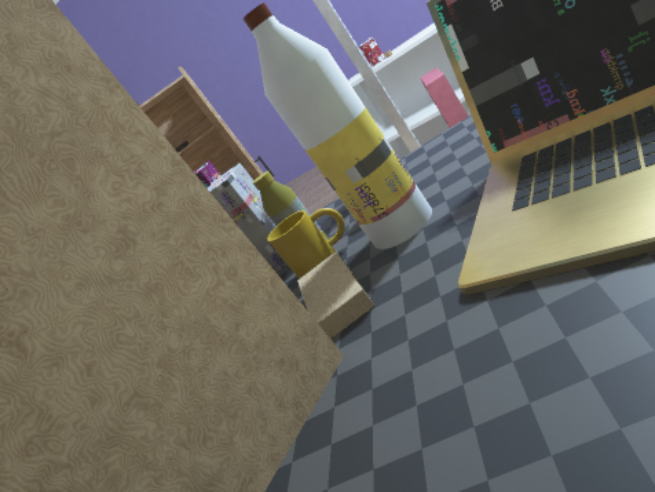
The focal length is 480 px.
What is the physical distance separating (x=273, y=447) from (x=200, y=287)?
142 mm

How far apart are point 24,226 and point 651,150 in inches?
18.88

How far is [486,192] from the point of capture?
1.724 ft

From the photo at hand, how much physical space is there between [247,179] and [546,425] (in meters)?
0.608

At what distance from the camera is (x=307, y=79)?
0.507 metres

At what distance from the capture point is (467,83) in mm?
572

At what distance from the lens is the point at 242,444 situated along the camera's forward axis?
37.9 cm

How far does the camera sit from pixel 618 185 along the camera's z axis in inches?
15.42

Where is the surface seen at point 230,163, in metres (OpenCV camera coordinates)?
(-0.552, -0.473, 2.720)

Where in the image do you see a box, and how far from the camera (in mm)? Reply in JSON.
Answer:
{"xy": [333, 295], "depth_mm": 525}

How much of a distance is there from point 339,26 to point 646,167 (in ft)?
5.049

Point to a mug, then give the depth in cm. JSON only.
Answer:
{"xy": [304, 240], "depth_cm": 64.4}

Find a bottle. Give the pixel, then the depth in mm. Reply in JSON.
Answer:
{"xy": [337, 132], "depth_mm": 529}

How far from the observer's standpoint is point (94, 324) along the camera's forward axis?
0.323 metres

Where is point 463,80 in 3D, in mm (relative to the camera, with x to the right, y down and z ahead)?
(165, -202, 575)

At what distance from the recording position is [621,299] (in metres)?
0.316

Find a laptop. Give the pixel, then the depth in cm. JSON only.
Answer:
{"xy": [618, 80], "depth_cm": 48.2}

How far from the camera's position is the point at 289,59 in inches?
19.90
